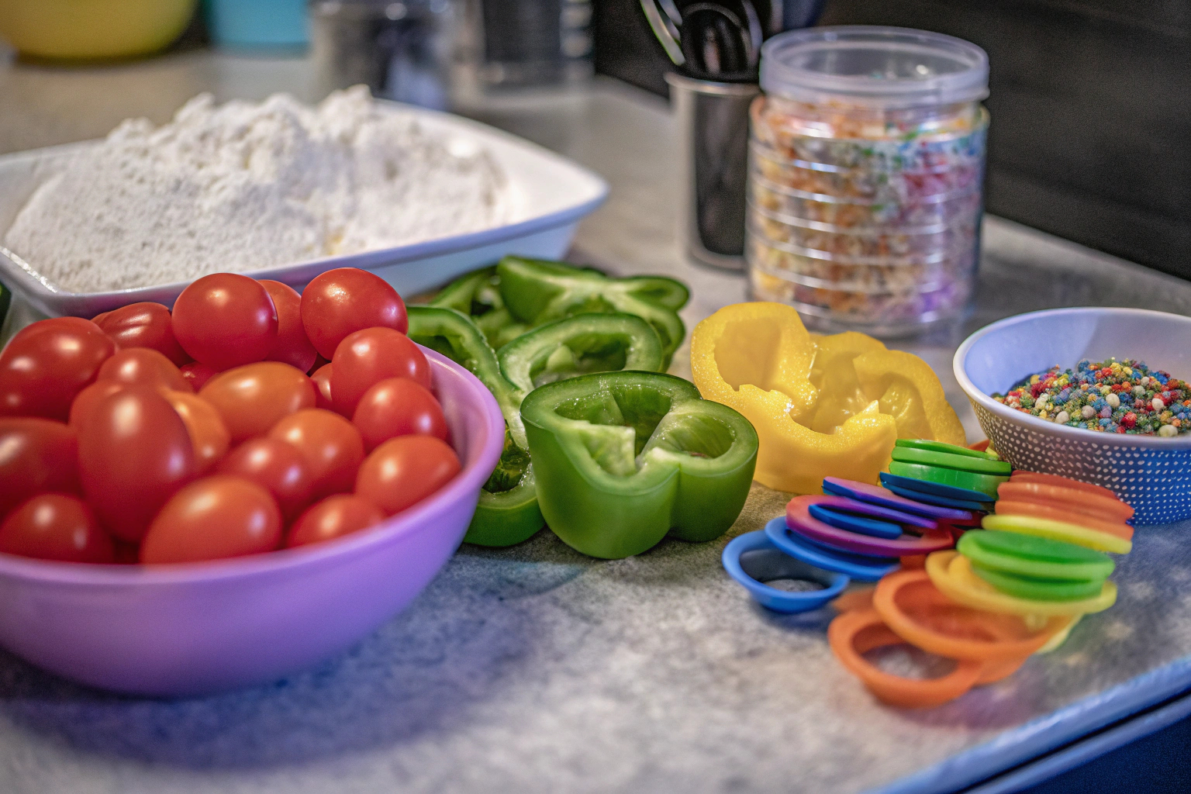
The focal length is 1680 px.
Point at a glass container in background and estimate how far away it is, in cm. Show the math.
Pixel: (866, 176)
Edge pixels: (859, 329), (875, 29)
Span in the image = sqrt((875 - 859)^2 + (329 - 29)^2) = 300 px
Physical span ≈ 12.3 cm
Depth = focal length * physical span / span in the image = 1680 * 12.3 / 300 = 68.9 cm
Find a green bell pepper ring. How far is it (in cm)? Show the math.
Pixel: (515, 463)
Edge pixels: (448, 308), (524, 540)
Span in the image = sqrt((524 - 448)^2 + (540 - 308)^2) = 244 px
Physical span ≈ 8.6 cm
Depth = focal length * physical span / span in the image = 1680 * 8.6 / 244 = 59.2 cm
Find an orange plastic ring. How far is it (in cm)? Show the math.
Pixel: (957, 623)
Edge pixels: (873, 596), (1044, 644)
Span in the image = sqrt((1044 - 873)^2 + (644 - 596)^2) = 178 px
Physical span ≈ 5.4 cm
Depth = focal length * physical span / span in the image = 1680 * 5.4 / 178 = 51.0 cm
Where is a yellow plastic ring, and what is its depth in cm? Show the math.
Pixel: (995, 600)
Edge pixels: (926, 574), (1108, 607)
Span in the image = sqrt((1108 - 926)^2 + (607 - 574)^2) = 185 px
Physical span ≈ 5.5 cm
Depth = focal length * physical span / span in the image = 1680 * 5.5 / 185 = 49.9 cm
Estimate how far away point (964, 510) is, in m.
0.545
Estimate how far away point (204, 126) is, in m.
0.732
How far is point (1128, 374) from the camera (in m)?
0.584
